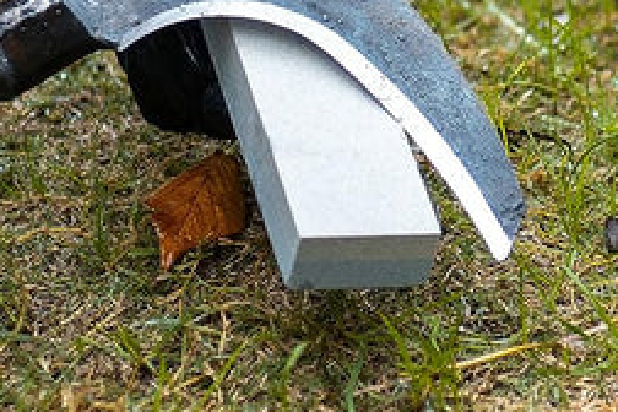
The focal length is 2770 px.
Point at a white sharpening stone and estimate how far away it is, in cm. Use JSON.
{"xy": [322, 163], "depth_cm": 88.3}
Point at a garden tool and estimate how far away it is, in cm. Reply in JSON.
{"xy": [38, 30], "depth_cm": 89.5}
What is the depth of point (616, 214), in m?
0.975
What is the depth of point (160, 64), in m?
0.947
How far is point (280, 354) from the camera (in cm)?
91.2
